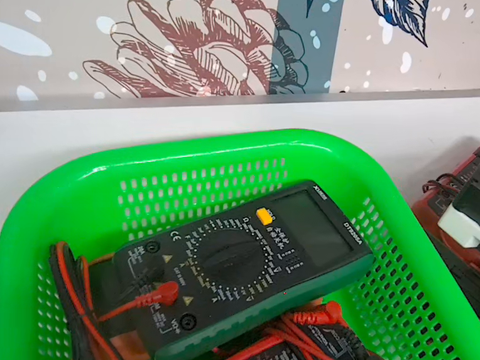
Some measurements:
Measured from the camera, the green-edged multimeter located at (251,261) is 0.284 metres away.
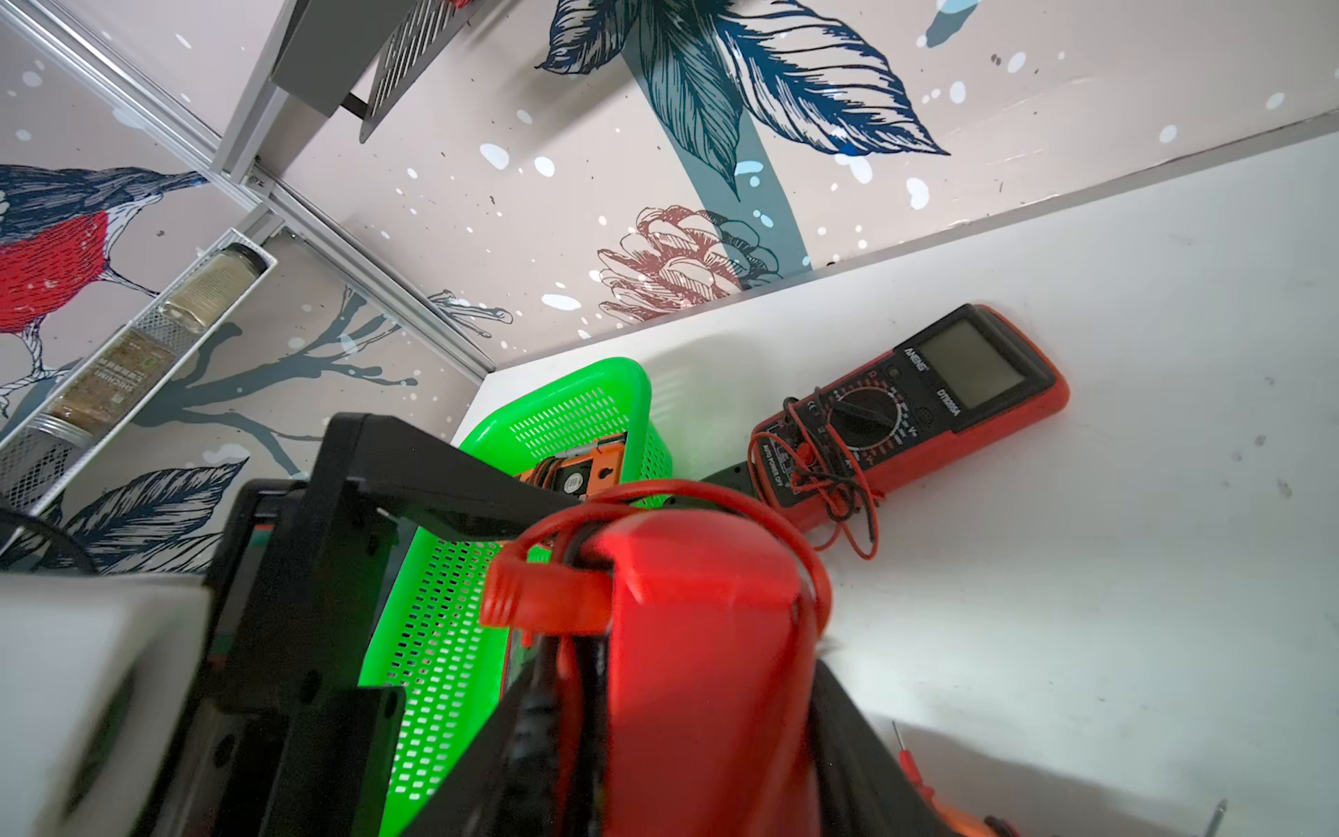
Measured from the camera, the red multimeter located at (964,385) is 0.296 metres away.
